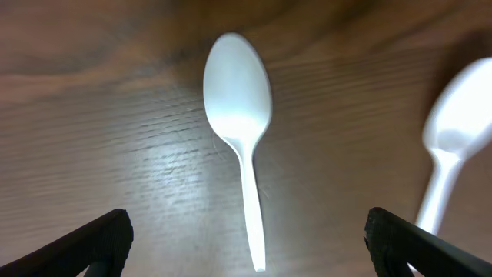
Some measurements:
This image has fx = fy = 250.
Prompt: To line the hand up with the spoon @ [236, 85], how far left or right, and how far up or down? (in cm)
Response: Adjust 0.5 cm to the left and 3.9 cm up.

Prompt: How far must the arm move sideways so the gripper is aligned with the white handle @ [250, 191]? (in cm)
Response: Close to 0.4 cm to the right.

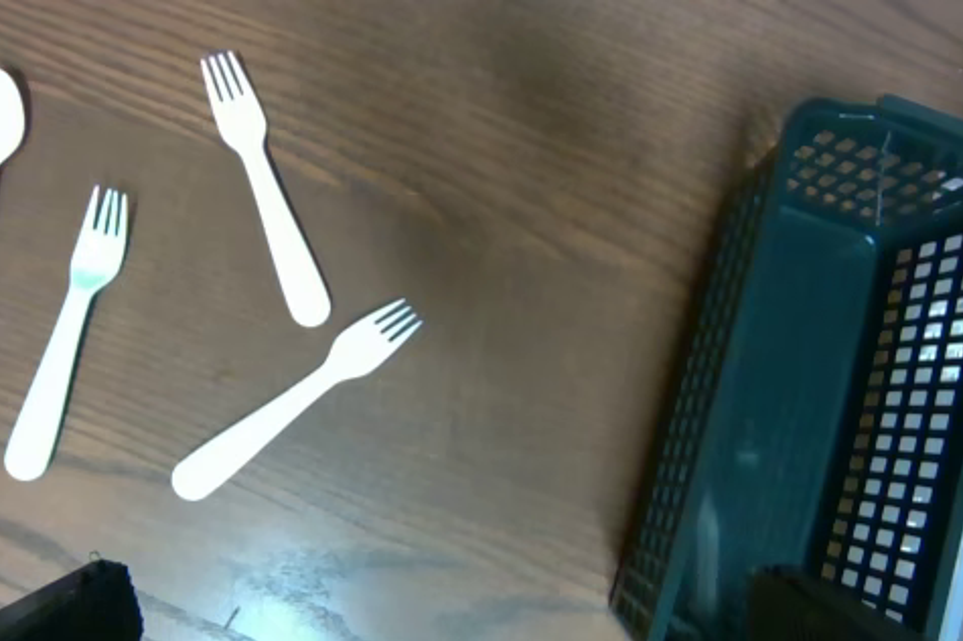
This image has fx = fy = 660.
Prompt: How far must the arm move sideways so the gripper is aligned with the fork @ [363, 345]? (in cm)
Response: Close to 3.9 cm to the left.

